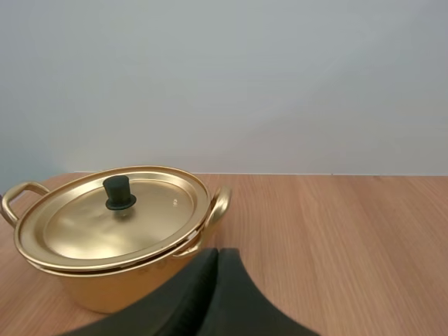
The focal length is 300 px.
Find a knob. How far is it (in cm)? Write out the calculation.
Location: (118, 191)
Edge pixels: (117, 176), (122, 209)
Apparent size = √((122 − 117)² + (209 − 176)²) = 33 px
Real size ≈ 3.2 cm
Depth = focal length × real size / apparent size = 300 × 3.2 / 33 = 29.1 cm
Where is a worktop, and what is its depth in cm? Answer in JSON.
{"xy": [371, 255], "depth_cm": 33.3}
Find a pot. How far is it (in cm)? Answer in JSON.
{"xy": [101, 287], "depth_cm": 23.5}
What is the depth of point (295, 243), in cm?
35.1
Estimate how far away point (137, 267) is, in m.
0.223
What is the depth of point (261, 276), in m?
0.306
